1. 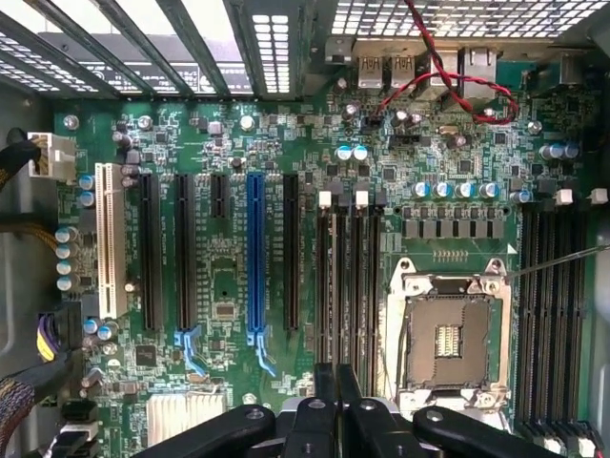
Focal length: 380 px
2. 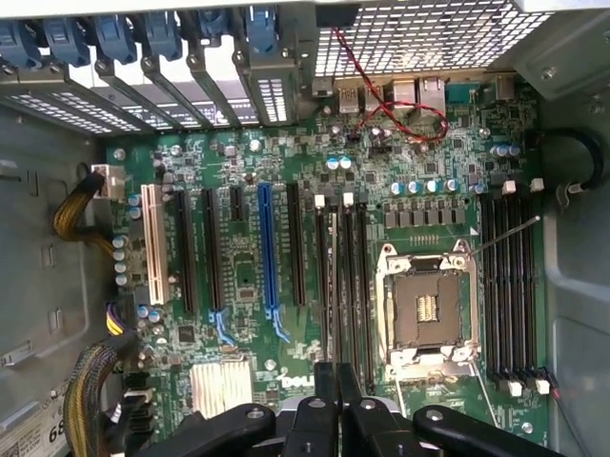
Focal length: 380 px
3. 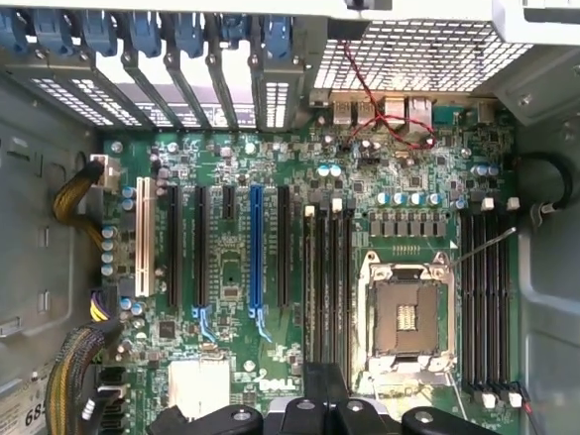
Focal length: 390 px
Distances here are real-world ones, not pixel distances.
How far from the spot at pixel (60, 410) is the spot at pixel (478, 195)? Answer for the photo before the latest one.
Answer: 31.2 centimetres
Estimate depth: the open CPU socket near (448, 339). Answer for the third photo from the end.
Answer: 22.9 centimetres
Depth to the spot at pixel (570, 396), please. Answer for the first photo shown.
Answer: 22.9 centimetres
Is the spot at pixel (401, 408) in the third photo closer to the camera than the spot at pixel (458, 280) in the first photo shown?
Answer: No
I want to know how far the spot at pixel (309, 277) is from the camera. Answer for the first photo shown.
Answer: 22.4 centimetres
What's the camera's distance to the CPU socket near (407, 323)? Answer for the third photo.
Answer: 30.0 centimetres
